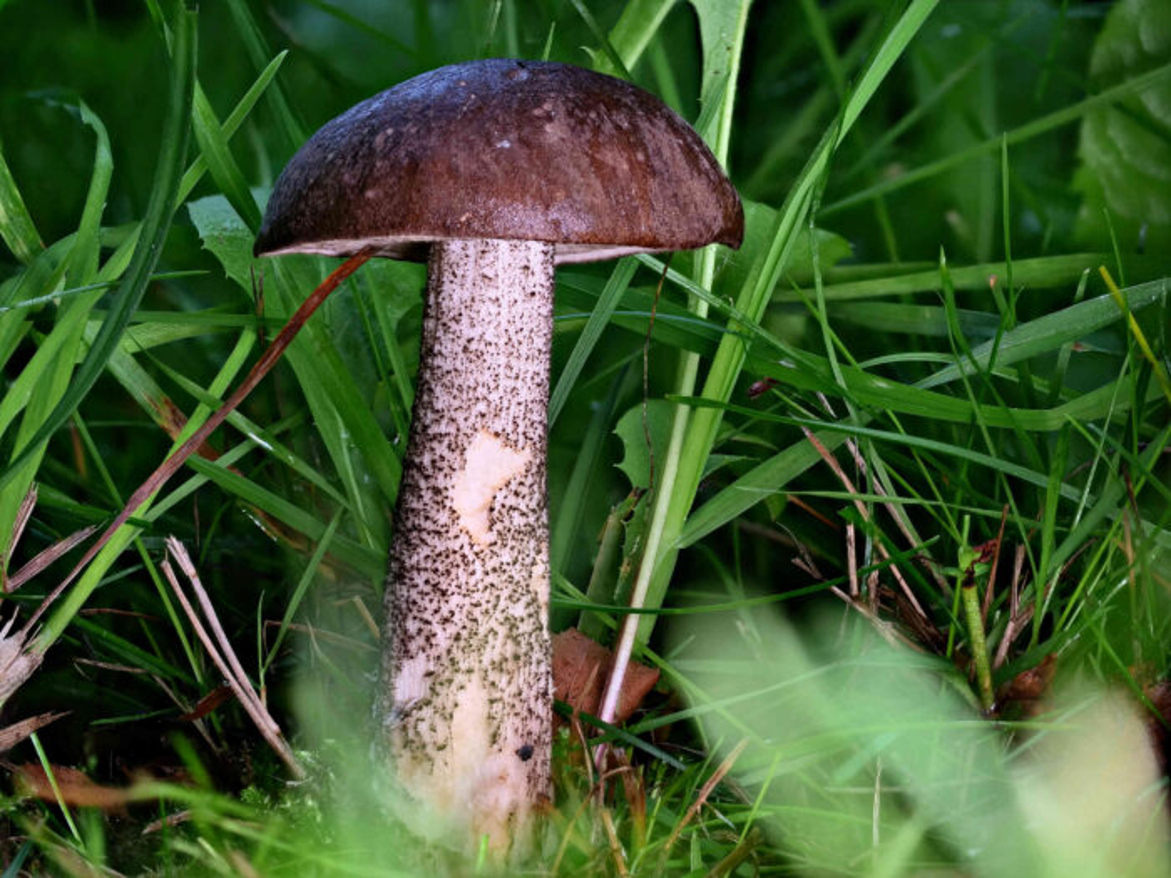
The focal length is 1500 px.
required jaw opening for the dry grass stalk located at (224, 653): 0.2 inches.
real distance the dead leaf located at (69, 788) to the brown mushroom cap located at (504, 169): 5.7 inches.
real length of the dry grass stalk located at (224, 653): 2.0 inches.
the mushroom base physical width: 1.1 inches.
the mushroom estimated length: 5.6 inches.
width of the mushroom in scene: 3.5 inches.
